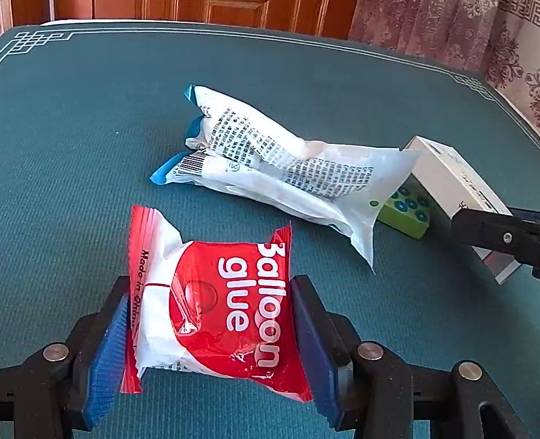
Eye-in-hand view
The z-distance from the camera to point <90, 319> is 86 mm.
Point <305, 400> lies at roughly 107 mm from the camera.
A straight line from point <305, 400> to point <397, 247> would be 131 mm long.
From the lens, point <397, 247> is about 211 mm away.
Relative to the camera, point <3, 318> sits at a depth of 125 mm.
